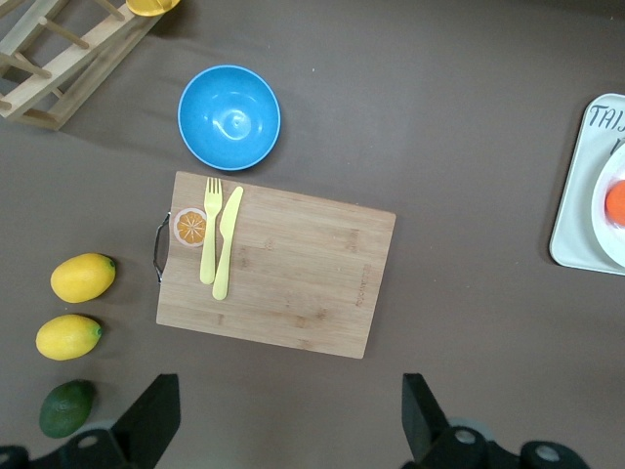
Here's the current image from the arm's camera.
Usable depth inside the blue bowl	39 mm
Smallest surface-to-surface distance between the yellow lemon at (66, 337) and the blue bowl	294 mm
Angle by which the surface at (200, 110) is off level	46°
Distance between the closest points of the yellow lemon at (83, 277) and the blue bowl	202 mm
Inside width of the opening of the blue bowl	126 mm
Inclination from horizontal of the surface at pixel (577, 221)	1°
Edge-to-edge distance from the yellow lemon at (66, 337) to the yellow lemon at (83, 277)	31 mm
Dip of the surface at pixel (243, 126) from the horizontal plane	2°
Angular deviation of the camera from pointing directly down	9°
